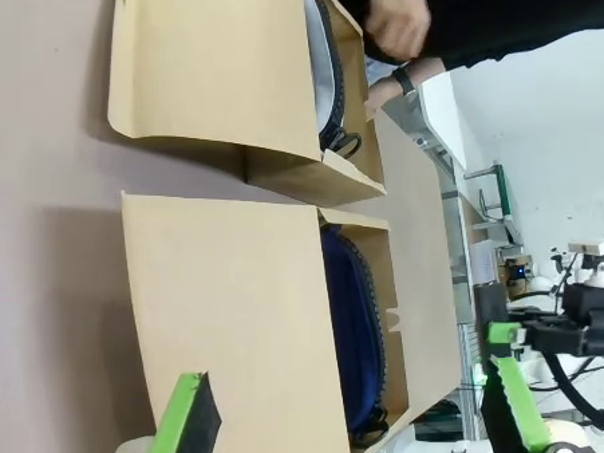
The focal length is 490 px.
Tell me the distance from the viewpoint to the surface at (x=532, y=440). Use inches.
approximately 3.7 in
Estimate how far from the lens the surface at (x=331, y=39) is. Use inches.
approximately 20.3 in
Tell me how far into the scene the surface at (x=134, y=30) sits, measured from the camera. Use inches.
approximately 13.9 in
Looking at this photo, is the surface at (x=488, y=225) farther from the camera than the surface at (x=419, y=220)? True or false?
true
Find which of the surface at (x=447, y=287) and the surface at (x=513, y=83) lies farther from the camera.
the surface at (x=513, y=83)
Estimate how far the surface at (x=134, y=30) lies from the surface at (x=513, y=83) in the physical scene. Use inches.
approximately 128.7 in
